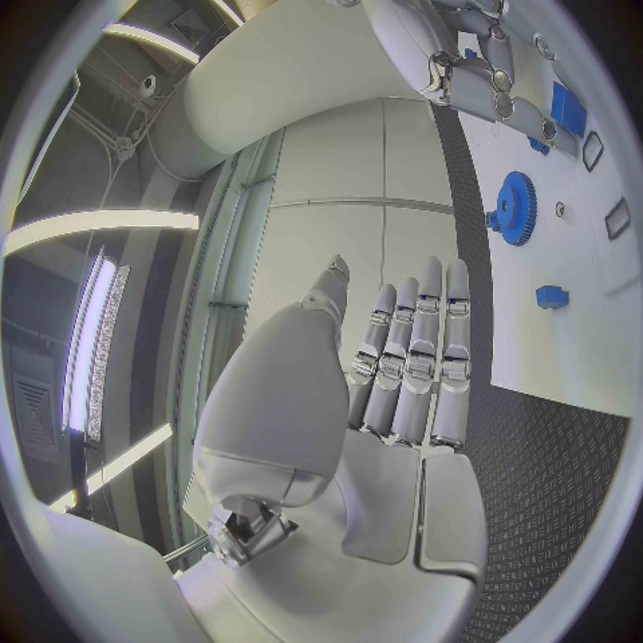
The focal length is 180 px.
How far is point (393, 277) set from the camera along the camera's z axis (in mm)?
1004

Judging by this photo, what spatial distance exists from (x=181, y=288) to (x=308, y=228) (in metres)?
1.401

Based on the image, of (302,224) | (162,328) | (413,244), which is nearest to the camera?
(413,244)

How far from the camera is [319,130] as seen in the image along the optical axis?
1.225 m

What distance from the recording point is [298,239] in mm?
1193

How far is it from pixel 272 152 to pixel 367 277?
1759 mm

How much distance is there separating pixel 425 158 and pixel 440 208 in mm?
356

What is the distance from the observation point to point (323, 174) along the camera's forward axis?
117.8 centimetres

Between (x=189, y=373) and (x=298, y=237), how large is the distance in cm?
163.8

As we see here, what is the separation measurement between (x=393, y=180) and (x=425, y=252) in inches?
18.51

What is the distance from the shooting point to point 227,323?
1.708 metres

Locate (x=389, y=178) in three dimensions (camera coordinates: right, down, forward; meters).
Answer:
(0.444, -0.805, 1.042)

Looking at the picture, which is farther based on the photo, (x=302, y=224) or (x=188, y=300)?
(x=188, y=300)

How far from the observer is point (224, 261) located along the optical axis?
1.776m

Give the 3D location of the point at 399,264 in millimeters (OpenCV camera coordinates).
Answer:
(449, -289, 1000)

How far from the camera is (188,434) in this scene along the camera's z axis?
1617 millimetres

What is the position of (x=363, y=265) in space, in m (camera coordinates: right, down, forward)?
(0.238, -0.288, 1.058)

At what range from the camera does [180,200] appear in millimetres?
1546

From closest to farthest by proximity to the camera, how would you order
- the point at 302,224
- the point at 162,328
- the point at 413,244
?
the point at 413,244 < the point at 302,224 < the point at 162,328

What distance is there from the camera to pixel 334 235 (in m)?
1.123

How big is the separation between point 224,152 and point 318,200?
117.9 cm

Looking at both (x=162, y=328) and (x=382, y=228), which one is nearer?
(x=382, y=228)

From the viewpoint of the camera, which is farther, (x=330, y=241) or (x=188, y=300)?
(x=188, y=300)
